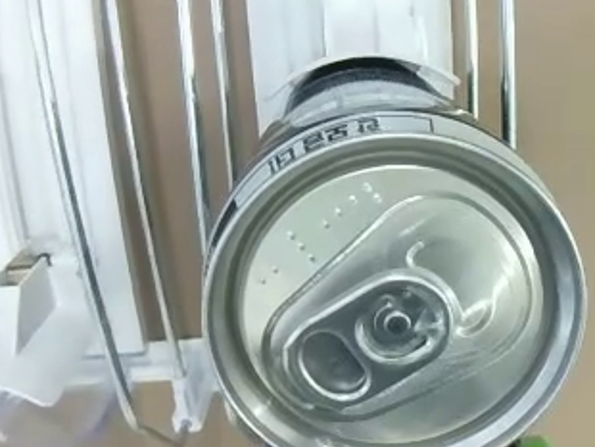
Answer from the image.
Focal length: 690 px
the point at (183,121) or the point at (359,336) farther away - the point at (183,121)
lens-to-point at (281,87) distance - 22.3 cm
deeper of the point at (70,426) and the point at (578,175) - the point at (70,426)
range to the point at (586,133) - 23.0 cm
the point at (183,405) camera distance - 26.3 cm
the point at (359,336) ↔ the point at (281,87) distance - 14.3 cm
